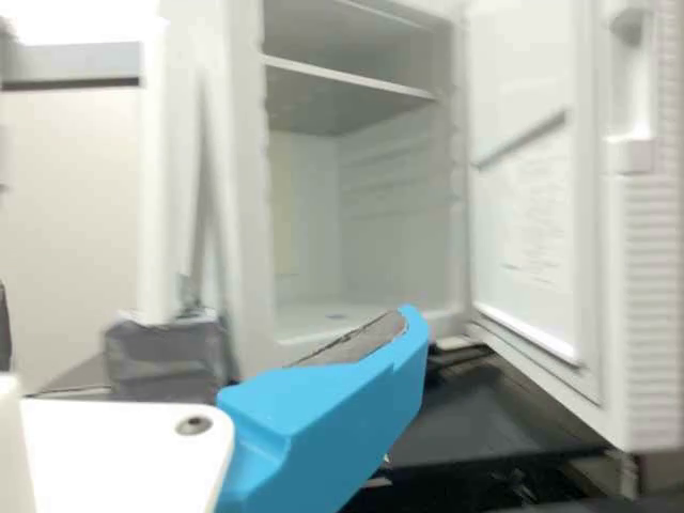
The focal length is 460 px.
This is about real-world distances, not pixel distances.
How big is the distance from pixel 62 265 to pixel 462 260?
0.983 meters

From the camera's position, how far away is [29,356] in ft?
3.700

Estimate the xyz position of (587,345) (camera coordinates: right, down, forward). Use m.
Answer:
(0.169, 0.063, 0.330)

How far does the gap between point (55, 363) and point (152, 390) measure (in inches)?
36.85

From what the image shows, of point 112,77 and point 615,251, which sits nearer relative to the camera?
point 615,251

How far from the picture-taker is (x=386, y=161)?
724 mm

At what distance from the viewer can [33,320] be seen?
44.37 inches

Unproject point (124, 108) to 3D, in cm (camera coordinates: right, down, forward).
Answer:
(-53.1, -35.5, 112.6)

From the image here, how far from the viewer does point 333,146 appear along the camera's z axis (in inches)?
32.82

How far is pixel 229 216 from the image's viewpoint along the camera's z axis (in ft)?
1.469

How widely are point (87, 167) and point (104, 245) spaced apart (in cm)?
19.0

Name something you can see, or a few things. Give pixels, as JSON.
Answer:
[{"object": "shelf", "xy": [342, 78]}]

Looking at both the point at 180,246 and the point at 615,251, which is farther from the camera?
the point at 180,246

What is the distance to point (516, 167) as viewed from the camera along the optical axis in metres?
0.461

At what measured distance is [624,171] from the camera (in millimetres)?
290

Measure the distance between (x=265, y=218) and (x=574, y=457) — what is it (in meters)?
0.336

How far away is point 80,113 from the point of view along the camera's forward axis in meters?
1.118

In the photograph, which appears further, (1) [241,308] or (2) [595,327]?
(1) [241,308]
